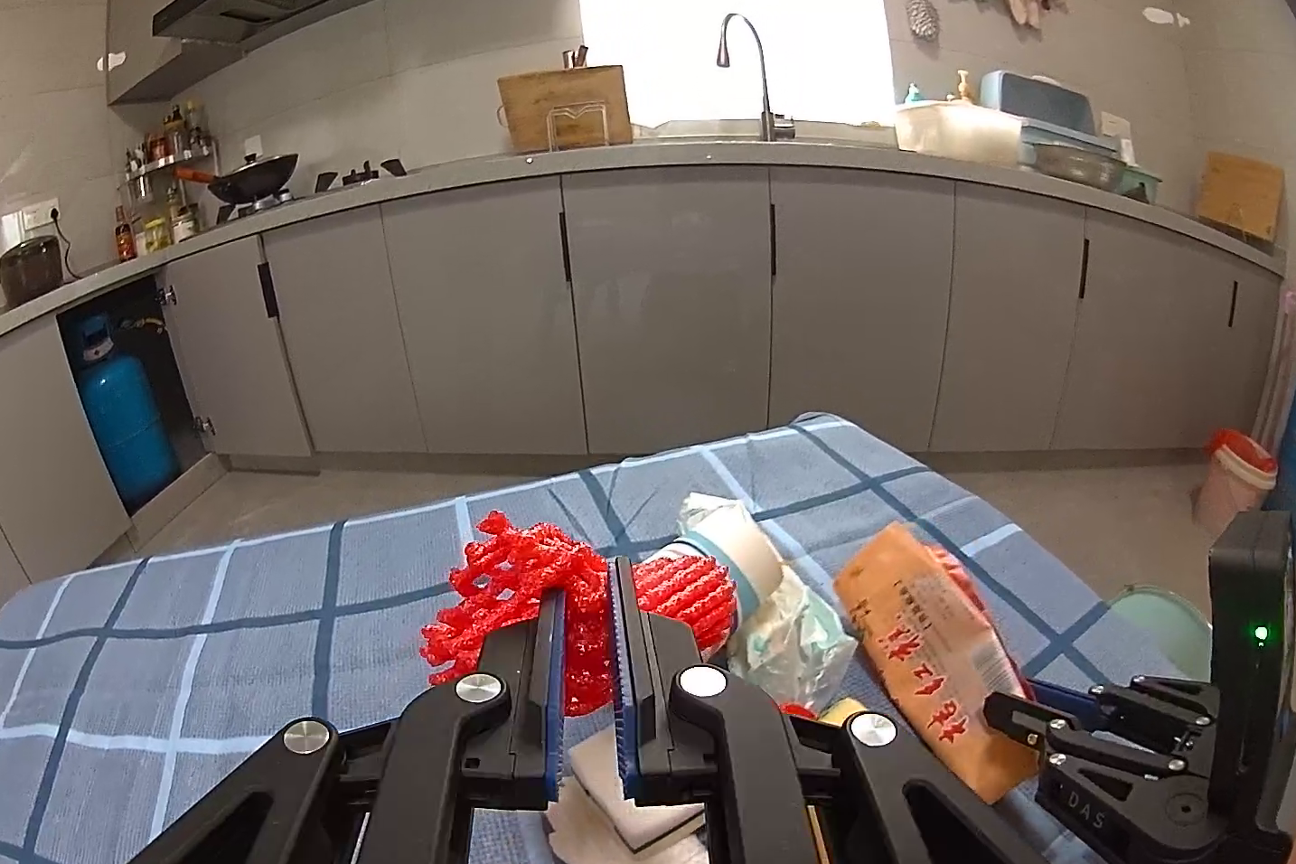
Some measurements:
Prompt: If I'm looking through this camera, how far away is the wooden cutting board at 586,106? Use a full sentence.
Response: The camera depth at the wooden cutting board at 586,106 is 53.4 inches.

